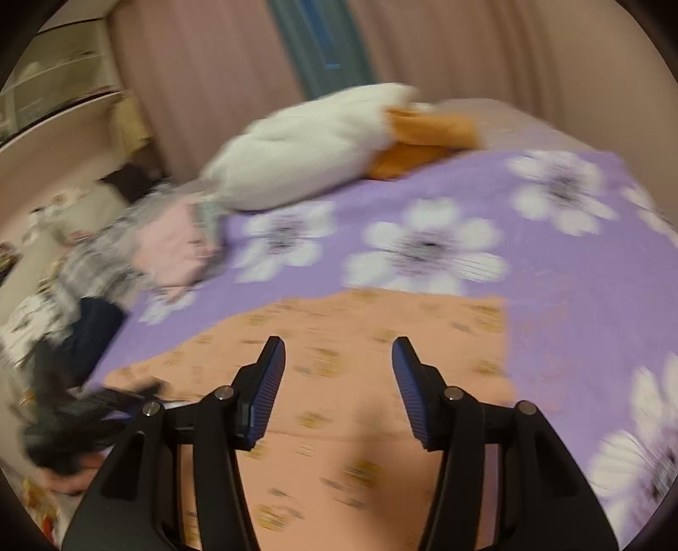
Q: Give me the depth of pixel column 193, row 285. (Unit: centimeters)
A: 56.7 centimeters from the camera.
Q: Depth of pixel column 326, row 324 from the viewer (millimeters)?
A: Maybe 329 millimeters.
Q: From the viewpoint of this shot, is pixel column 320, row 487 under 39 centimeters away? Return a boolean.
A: true
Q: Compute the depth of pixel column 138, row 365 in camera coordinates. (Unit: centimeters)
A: That's 39.4 centimeters.
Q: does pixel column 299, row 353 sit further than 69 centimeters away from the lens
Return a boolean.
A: false
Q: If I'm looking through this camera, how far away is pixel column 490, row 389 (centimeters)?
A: About 19.1 centimeters from the camera.
